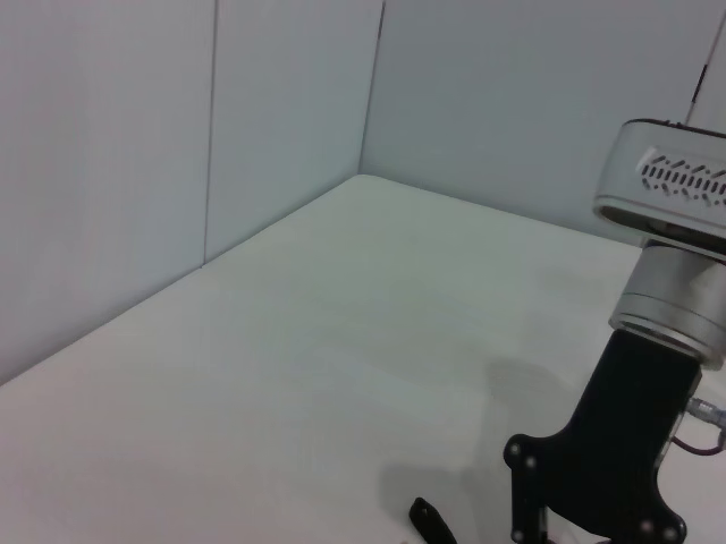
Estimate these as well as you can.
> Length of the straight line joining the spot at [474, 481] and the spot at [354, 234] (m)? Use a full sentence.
The segment joining the spot at [474, 481] and the spot at [354, 234] has a length of 0.386 m.
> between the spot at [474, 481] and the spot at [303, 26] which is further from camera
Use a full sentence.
Given the spot at [474, 481] and the spot at [303, 26], the farther one from the lens is the spot at [303, 26].
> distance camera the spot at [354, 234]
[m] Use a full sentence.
Looking through the camera, the spot at [354, 234] is about 0.790 m away.
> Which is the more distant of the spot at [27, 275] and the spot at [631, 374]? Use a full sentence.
When the spot at [27, 275] and the spot at [631, 374] are compared by camera distance, the farther is the spot at [27, 275].
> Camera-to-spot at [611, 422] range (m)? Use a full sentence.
As far as I can tell, the spot at [611, 422] is 0.346 m from the camera.
